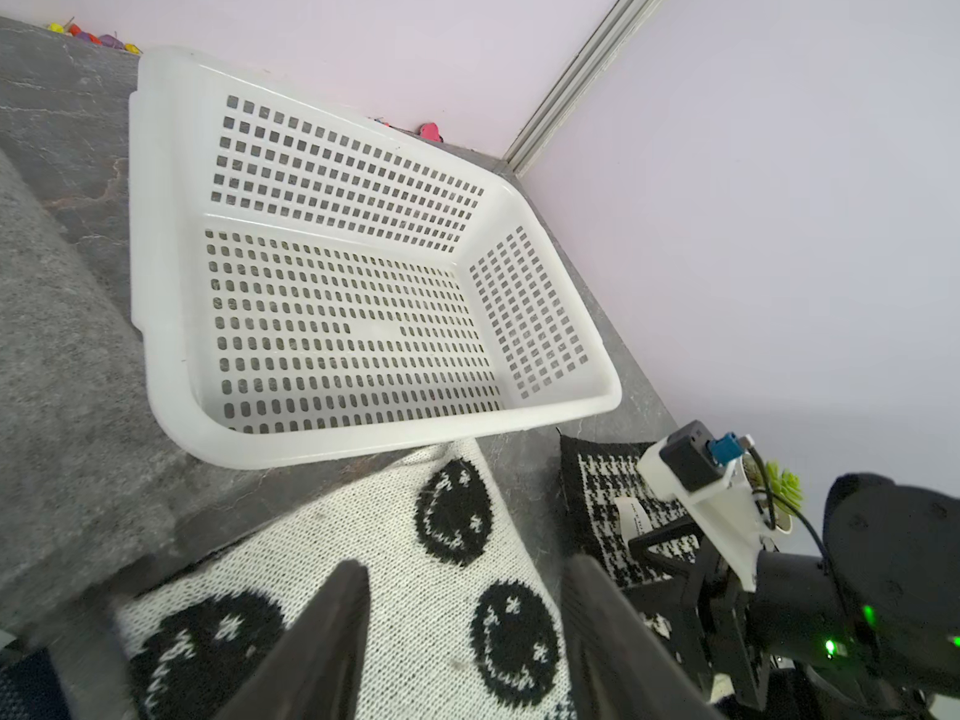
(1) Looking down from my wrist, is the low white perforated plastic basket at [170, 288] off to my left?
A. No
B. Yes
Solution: B
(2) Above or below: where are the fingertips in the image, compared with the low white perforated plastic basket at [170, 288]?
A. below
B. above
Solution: A
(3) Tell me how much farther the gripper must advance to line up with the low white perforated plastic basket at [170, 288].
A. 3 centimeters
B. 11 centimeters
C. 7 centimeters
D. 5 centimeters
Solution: B
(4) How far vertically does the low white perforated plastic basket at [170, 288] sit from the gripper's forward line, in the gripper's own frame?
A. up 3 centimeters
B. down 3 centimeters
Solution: A
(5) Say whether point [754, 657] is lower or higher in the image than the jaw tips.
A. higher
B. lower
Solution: B
